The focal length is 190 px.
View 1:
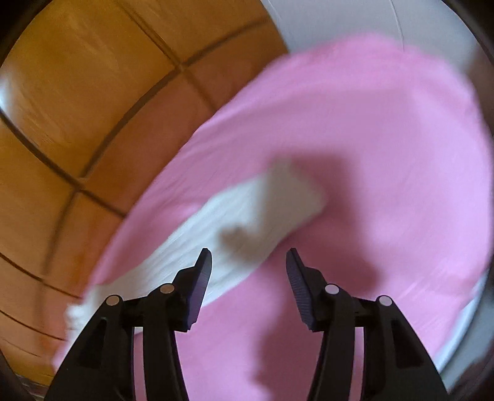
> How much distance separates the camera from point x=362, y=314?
roughly 6 centimeters
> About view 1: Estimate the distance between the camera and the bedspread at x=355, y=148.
roughly 17 centimeters
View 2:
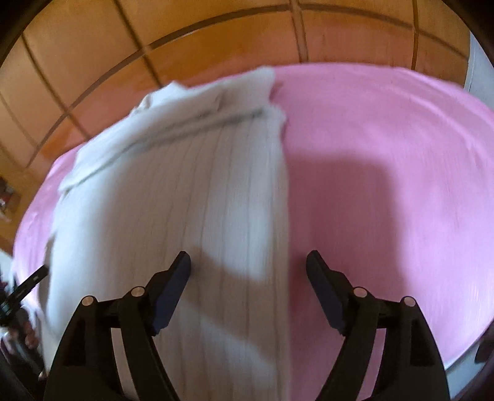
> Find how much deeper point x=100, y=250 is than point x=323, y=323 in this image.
roughly 7 centimeters
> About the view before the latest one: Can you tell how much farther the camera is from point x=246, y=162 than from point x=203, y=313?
roughly 8 centimeters
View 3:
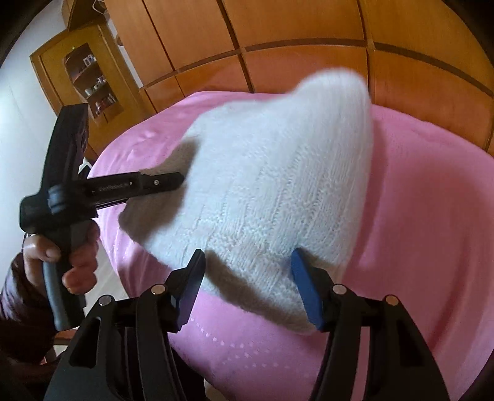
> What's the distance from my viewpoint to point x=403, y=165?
roughly 21 centimeters
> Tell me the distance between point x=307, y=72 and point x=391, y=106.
roughly 23 centimeters
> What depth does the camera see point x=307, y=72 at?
roughly 37 centimeters
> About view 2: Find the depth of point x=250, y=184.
roughly 16 centimeters
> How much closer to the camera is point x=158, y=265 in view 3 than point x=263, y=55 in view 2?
13 centimeters
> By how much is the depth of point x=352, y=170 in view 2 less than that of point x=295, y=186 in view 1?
3 centimeters
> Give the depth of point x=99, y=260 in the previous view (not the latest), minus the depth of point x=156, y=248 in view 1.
-11 centimeters
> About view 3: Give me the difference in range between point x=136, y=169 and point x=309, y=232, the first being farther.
roughly 28 centimeters
